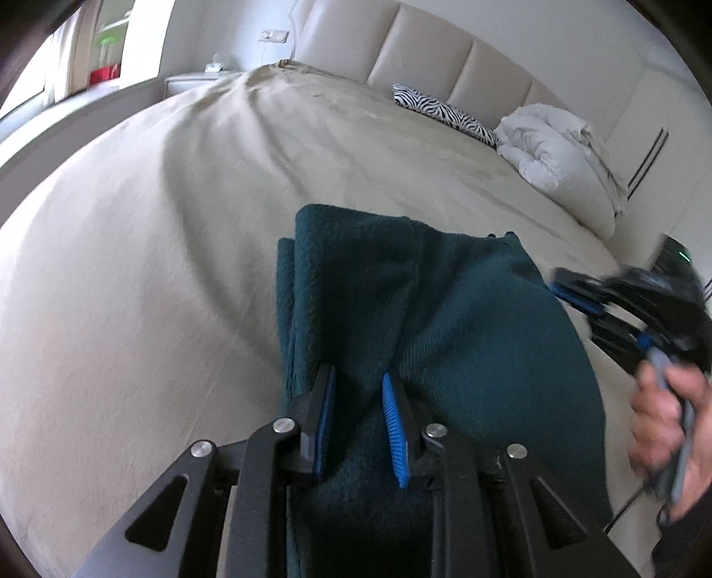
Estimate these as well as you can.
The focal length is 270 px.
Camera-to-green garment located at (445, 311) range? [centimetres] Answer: Approx. 14.3 cm.
